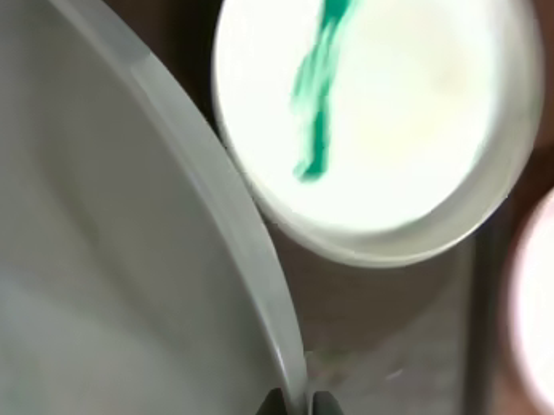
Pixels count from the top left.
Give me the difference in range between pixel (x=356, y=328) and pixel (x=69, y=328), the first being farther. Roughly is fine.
The gap is 157 mm.
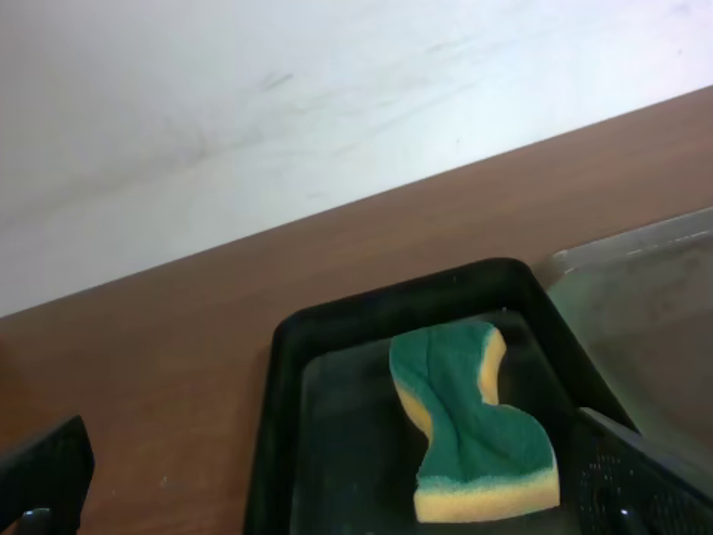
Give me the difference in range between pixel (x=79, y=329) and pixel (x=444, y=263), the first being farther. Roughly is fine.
The gap is 125 mm.
